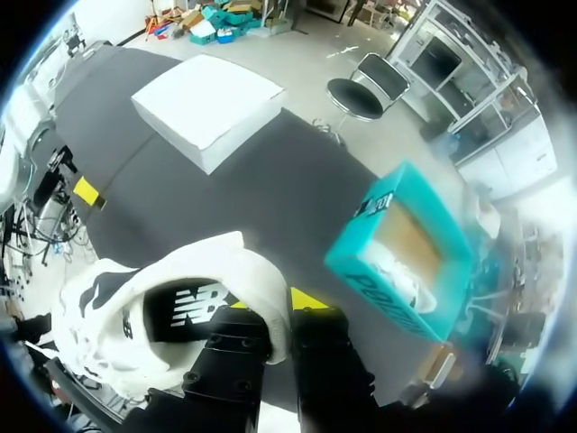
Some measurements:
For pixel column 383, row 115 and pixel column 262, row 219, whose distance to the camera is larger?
Pixel column 383, row 115
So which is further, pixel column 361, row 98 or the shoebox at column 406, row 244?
Pixel column 361, row 98
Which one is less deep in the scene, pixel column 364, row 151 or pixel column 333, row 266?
Pixel column 333, row 266
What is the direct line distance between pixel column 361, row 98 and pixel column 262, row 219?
1013mm
